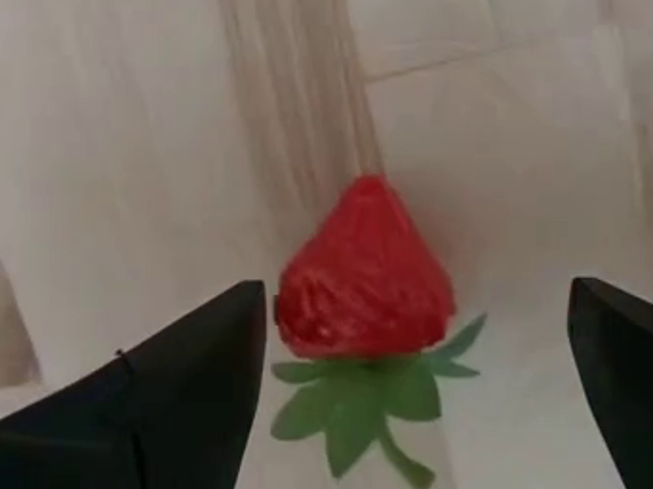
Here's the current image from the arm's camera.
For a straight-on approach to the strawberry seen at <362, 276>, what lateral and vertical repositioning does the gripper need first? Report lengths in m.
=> 0.01 left, 0.01 up
